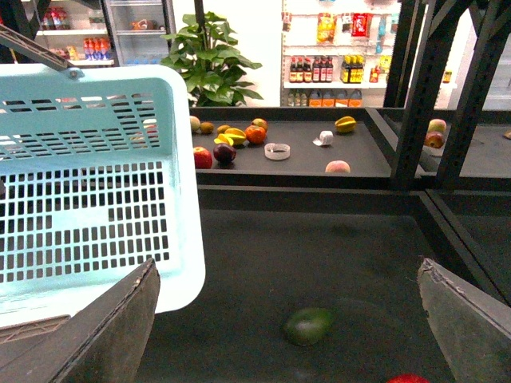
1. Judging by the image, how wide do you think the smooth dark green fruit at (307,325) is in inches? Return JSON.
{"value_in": 3.2}
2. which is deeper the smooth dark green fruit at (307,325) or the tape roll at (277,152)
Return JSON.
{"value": "tape roll"}
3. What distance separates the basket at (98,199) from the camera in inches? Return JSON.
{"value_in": 19.4}
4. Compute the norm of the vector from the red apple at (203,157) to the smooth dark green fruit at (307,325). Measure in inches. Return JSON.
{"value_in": 29.3}
